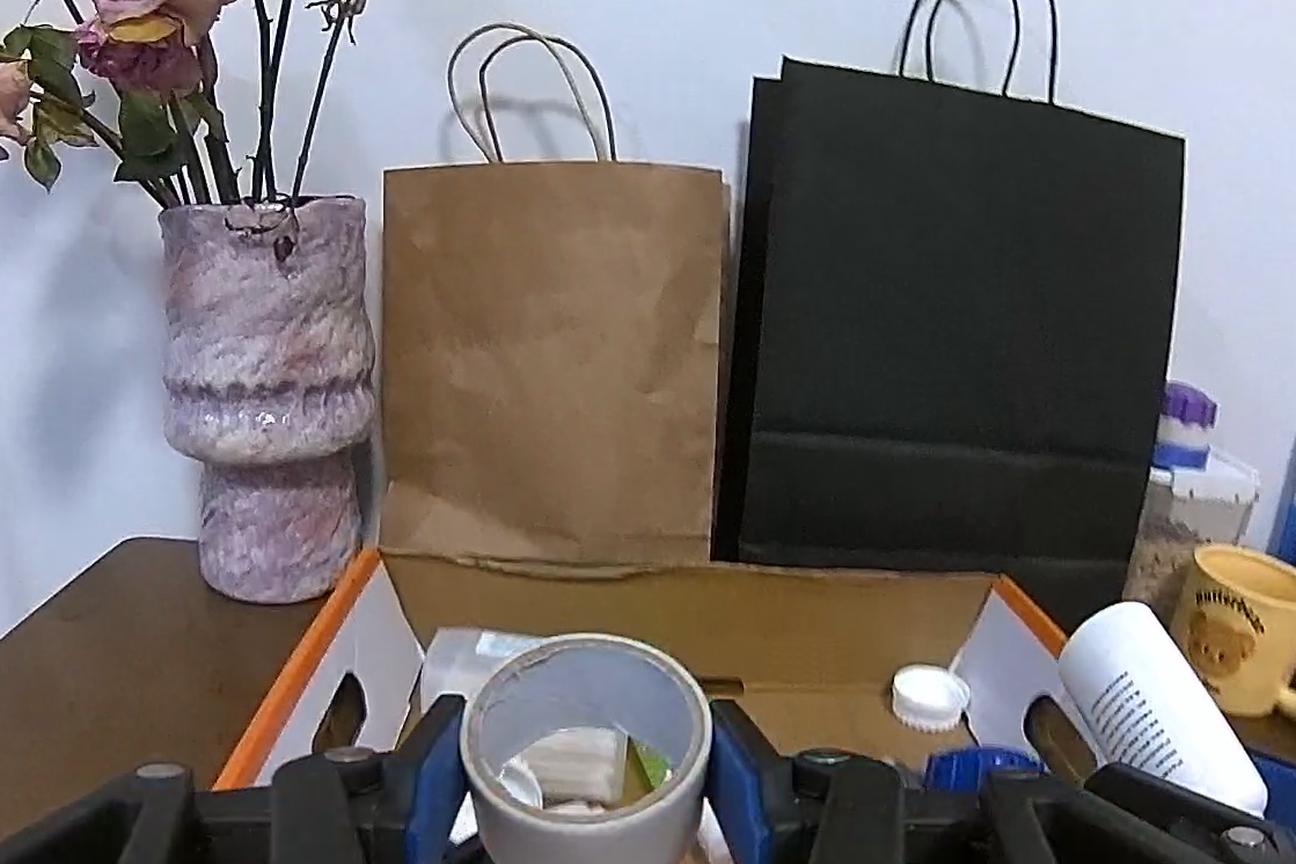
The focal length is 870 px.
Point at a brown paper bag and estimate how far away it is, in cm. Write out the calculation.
Location: (547, 293)
Endpoints: (384, 286), (719, 303)
Size in the image = sqrt((719 - 384)**2 + (303 - 286)**2) = 335 px
Physical size ~ 20.5 cm
Depth = focal length * physical size / size in the image = 870 * 20.5 / 335 = 53.2 cm
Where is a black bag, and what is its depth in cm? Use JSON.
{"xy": [945, 381], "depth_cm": 44.3}
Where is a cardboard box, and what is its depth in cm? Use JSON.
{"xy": [804, 649], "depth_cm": 43.9}
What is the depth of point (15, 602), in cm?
65.9
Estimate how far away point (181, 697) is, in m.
0.41
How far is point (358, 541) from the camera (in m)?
0.55
